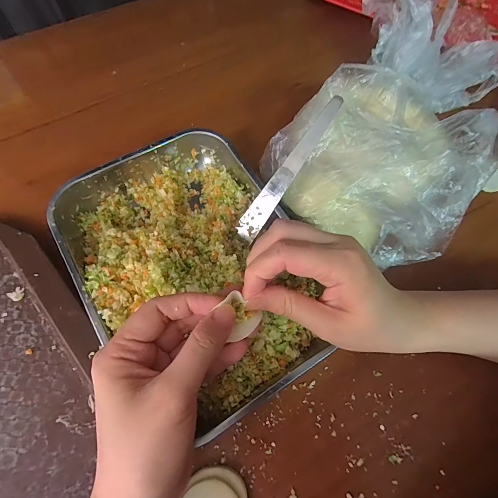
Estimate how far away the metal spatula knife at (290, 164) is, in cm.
28.6
